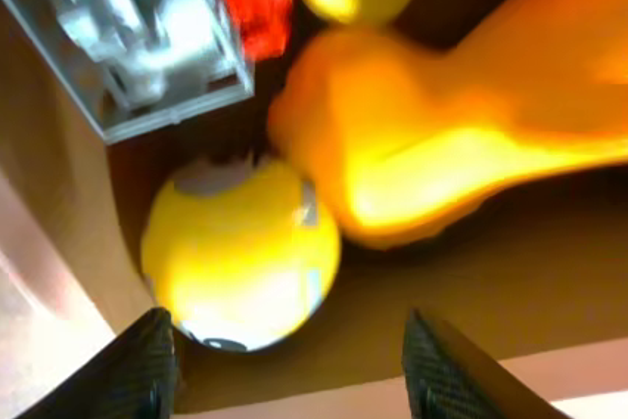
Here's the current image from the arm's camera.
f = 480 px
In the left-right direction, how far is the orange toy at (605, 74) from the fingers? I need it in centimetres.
My estimate is 7cm to the right.
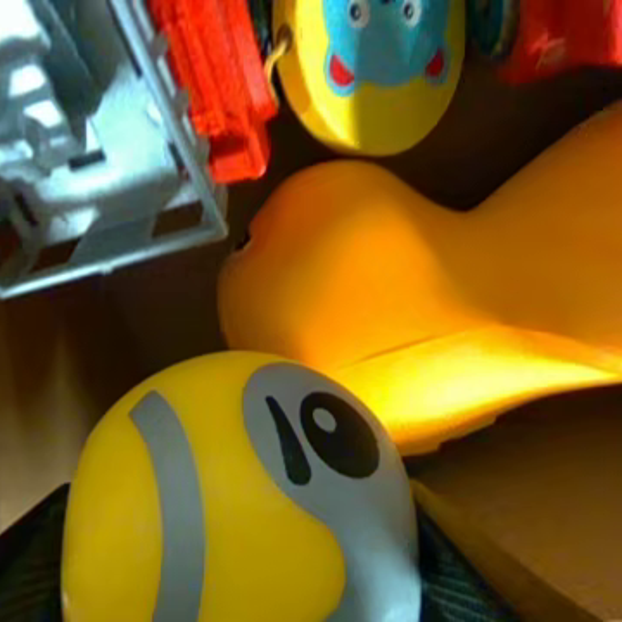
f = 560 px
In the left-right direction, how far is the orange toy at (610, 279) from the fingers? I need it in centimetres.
My estimate is 6cm to the right.
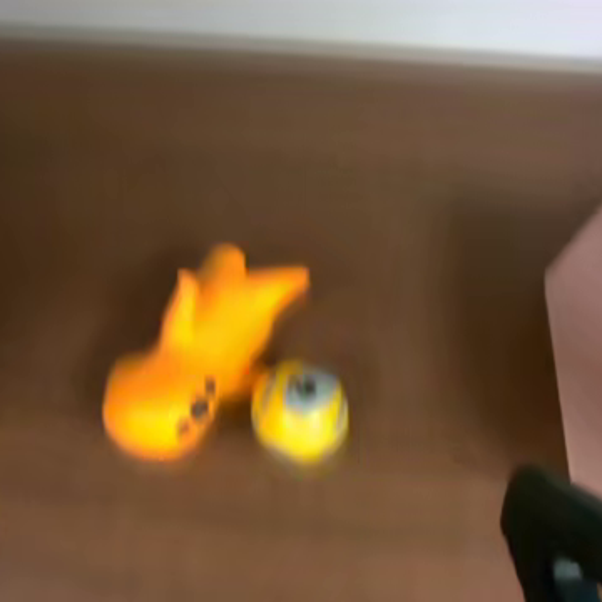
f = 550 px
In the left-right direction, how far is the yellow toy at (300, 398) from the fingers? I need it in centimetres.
My estimate is 3cm to the right.
